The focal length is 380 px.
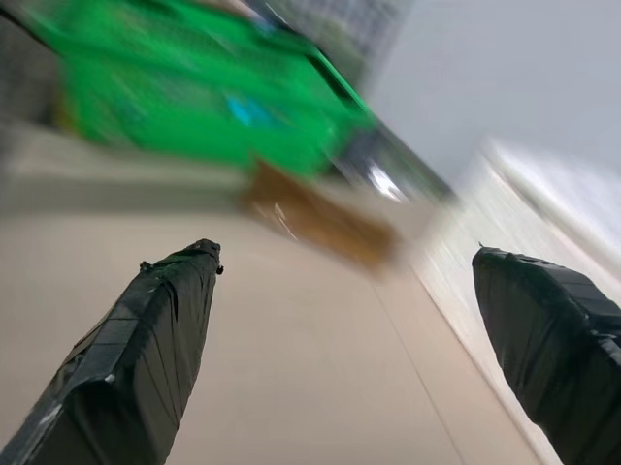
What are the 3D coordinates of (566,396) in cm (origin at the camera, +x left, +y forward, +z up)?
(-4.5, 6.5, -2.9)

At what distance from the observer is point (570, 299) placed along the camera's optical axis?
67 millimetres

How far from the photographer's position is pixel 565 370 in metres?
0.065

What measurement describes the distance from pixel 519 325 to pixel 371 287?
0.298 metres

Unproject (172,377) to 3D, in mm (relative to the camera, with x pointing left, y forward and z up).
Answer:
(24, 70, -27)

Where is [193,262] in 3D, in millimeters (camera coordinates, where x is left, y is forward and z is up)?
(25, 86, -7)

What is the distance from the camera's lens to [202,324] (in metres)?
0.089

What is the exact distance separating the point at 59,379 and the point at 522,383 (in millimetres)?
84

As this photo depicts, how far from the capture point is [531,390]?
0.074 meters

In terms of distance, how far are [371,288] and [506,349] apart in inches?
11.46

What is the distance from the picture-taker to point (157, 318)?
0.210ft

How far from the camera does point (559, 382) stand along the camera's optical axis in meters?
0.067

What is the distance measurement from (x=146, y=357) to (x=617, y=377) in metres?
0.071

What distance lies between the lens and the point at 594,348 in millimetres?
59

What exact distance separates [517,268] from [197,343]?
71 millimetres

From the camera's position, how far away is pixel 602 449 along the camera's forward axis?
2.42 inches

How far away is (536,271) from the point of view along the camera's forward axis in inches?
2.97
